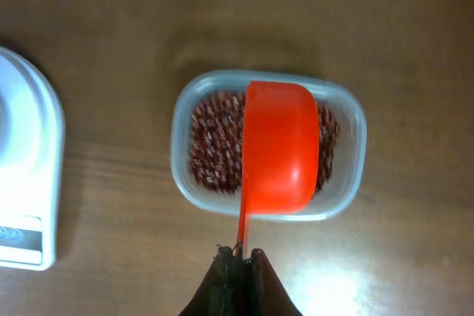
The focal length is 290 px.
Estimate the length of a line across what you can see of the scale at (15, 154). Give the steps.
Physical size ≈ 21.8 cm
Opposite edges: (15, 53), (15, 267)
Apparent size = 267 − 53 = 214 px
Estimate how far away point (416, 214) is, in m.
0.323
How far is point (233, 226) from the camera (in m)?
0.317
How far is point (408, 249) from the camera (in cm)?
32.7
